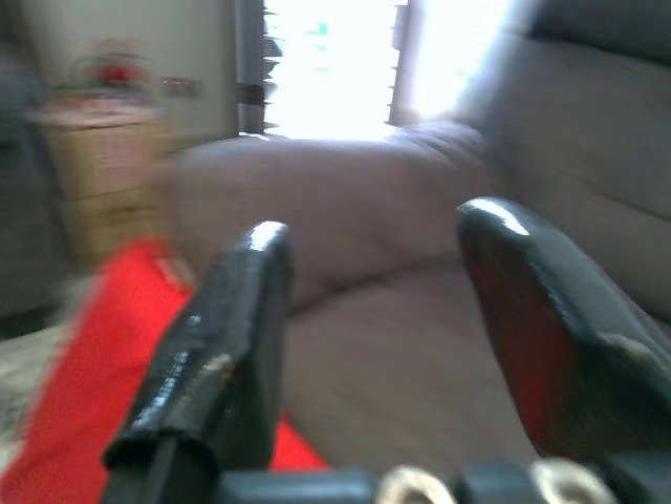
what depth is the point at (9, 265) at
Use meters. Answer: around 0.872 m
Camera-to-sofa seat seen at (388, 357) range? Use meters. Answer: around 0.432 m
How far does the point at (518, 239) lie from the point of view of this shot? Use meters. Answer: around 0.073 m
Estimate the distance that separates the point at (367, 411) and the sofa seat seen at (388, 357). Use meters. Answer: around 0.065 m
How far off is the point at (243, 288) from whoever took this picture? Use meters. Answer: around 0.067 m
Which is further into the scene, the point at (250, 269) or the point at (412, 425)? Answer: the point at (412, 425)
